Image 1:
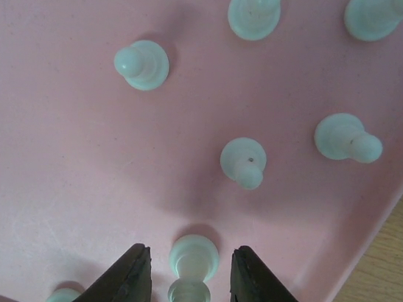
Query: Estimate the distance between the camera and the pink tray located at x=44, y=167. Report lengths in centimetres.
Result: 10.8
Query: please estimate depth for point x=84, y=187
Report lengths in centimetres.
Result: 11.0
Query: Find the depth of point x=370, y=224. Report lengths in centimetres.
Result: 10.0
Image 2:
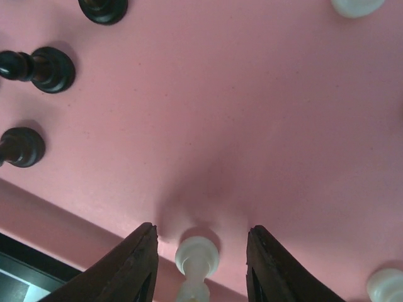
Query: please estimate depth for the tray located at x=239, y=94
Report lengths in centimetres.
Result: 8.7
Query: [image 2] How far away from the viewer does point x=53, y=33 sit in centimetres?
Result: 8.3
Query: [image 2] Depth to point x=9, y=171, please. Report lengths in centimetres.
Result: 9.7
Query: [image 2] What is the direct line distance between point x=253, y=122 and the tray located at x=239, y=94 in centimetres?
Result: 1.1
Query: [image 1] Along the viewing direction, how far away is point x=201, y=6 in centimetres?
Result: 9.3
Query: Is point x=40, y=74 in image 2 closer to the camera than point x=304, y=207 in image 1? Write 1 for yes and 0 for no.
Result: 1
